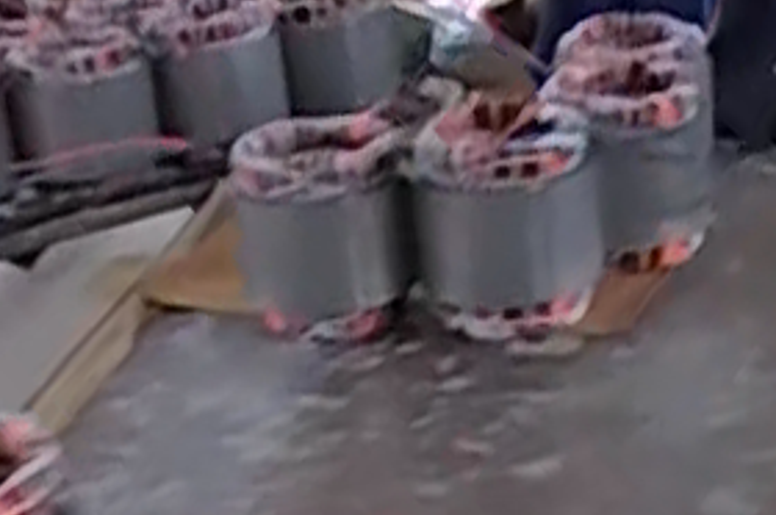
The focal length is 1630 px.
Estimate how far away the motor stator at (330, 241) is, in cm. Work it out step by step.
Opposite edges: (318, 116), (320, 340)
Actual size ≈ 20.0 cm
Apparent size = √((320 - 318)² + (340 - 116)²) = 224 px
Depth = focal length · actual size / apparent size = 1630 · 20.0 / 224 = 145.5 cm
